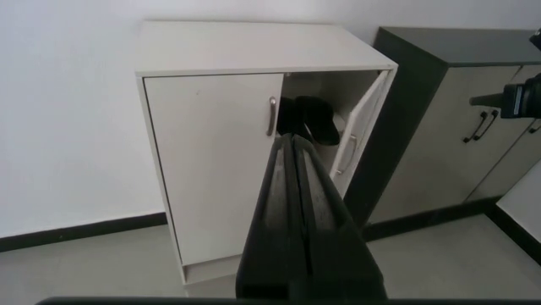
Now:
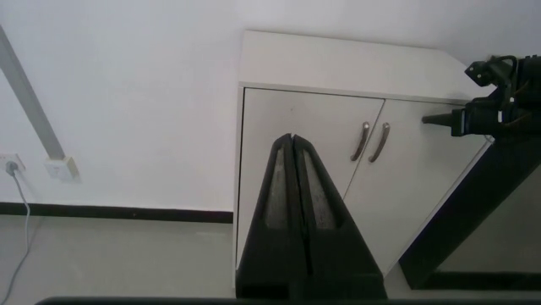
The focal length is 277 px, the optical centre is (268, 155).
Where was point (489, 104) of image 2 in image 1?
moved
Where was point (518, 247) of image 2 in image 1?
[426, 189]
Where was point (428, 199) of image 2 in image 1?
[346, 161]
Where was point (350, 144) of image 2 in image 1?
[263, 120]
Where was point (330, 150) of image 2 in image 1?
[246, 129]
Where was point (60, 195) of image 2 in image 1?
out of view
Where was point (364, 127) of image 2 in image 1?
[271, 102]
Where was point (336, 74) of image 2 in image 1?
[237, 55]
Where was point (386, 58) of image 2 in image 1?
[286, 36]
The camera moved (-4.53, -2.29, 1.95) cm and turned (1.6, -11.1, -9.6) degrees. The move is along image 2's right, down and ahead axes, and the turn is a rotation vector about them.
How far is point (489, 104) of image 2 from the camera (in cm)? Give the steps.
Match in image 1: it moved, so can't triangulate
Depth by eye ≈ 36.2 cm
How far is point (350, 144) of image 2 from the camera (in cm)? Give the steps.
Match in image 1: (263, 120)
Lens distortion: small
Corrected for the turn = (263, 120) rotated by (-1.6, 11.1, 9.6) degrees = (322, 131)
Shift in x = 322 - 350 = -28 px
Pixels from centre = 322 - 268 = 54 px
Depth = (focal length * move right - pixels from centre * move ahead) / shift = (277 * (-4.53) - 54 * 1.95) / (-28) = (-1254.81 - 105.3) / (-28) = -1360.11 / (-28) = 48.6 cm
